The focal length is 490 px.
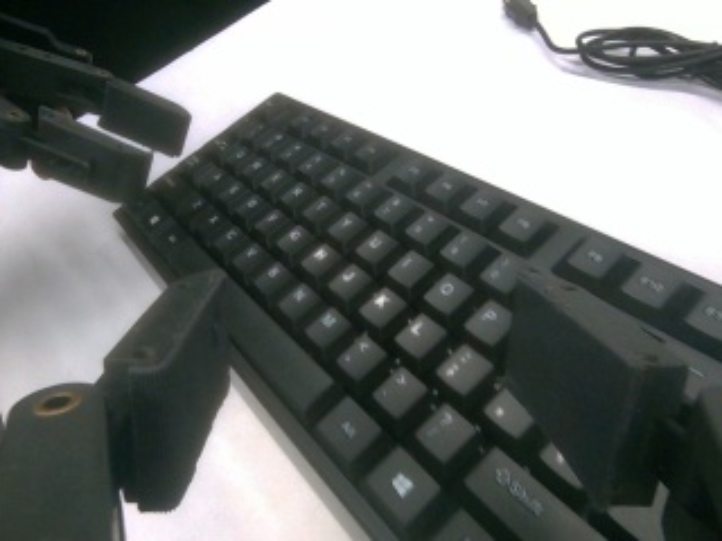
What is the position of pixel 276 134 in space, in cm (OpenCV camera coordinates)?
(-4.8, -7.7, 27.3)

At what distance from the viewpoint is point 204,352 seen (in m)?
0.082

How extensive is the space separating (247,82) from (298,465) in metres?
0.302

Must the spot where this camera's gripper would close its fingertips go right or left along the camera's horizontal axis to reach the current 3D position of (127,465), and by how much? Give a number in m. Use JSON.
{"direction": "left", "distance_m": 0.033}

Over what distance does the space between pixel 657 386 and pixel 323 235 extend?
0.161m

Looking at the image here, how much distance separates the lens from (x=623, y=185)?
0.722 ft

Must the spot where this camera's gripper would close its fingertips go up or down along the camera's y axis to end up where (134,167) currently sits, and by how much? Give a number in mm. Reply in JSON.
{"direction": "up", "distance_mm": 46}

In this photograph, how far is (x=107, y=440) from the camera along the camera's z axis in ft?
0.192

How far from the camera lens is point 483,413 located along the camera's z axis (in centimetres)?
14.7

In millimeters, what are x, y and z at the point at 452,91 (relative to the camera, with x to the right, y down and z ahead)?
(54, -108, 298)

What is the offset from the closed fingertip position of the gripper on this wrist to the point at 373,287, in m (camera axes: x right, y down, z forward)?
(0.004, 0.000, 0.077)

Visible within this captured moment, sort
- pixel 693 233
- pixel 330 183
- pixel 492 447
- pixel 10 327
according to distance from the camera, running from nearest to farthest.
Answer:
pixel 492 447
pixel 693 233
pixel 330 183
pixel 10 327

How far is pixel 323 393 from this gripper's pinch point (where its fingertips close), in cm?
6.4

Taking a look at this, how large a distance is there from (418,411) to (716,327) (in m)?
0.088

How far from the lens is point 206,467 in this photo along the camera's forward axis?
0.177m

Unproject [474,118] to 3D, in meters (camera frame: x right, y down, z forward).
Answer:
(0.062, -0.084, 0.275)

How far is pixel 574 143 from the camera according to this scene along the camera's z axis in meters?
0.244

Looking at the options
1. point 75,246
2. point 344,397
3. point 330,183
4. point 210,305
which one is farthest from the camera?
point 75,246

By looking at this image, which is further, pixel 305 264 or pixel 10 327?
pixel 10 327

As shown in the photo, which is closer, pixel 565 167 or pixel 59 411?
pixel 59 411

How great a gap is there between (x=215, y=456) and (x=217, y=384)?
0.107 m

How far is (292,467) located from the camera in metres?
0.170

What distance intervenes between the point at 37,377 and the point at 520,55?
0.324 meters

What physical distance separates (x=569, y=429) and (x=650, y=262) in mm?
110

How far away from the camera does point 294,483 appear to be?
0.546 ft

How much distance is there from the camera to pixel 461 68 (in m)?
0.311

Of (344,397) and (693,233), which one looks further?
(693,233)
